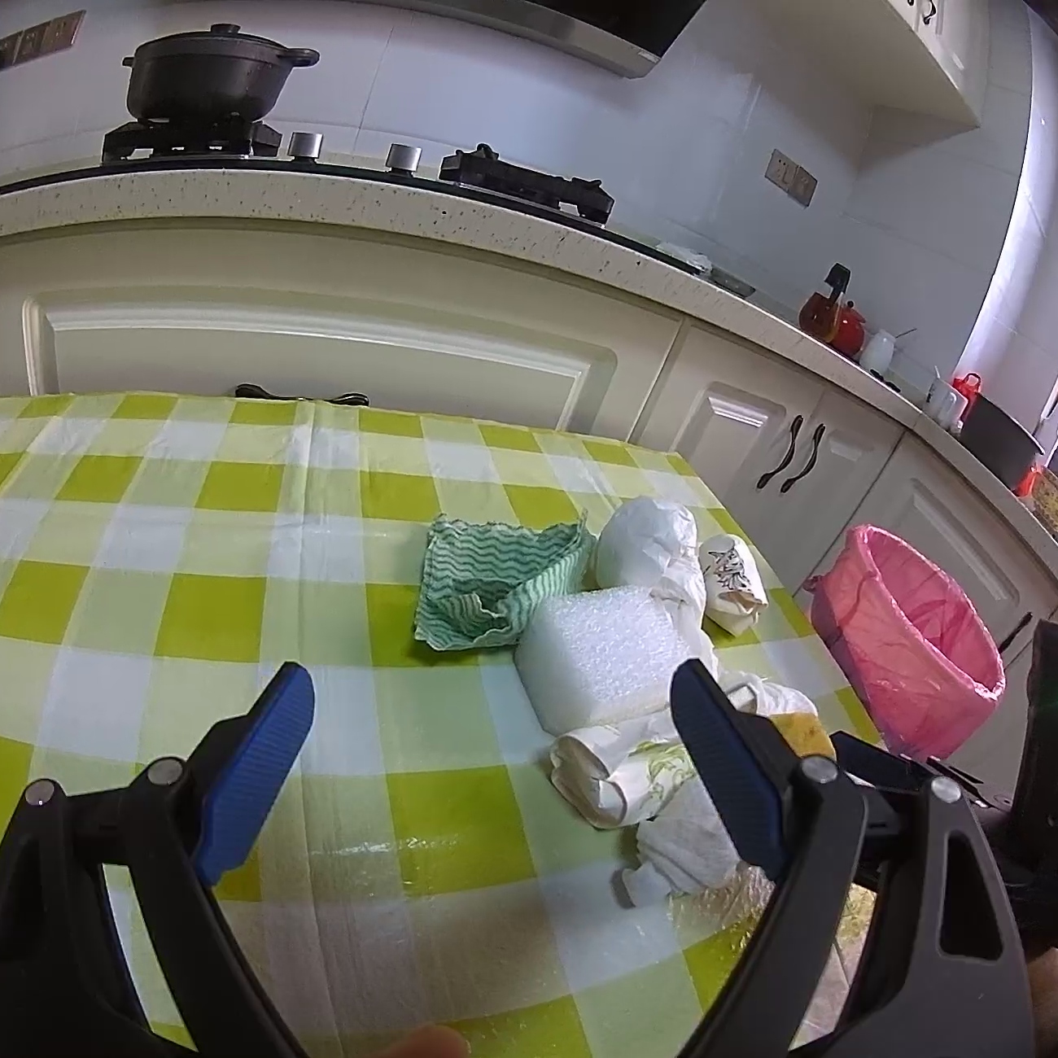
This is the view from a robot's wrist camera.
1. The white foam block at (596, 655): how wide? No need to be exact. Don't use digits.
Eighty-three millimetres.
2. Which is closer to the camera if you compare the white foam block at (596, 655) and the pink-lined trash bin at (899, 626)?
The white foam block.
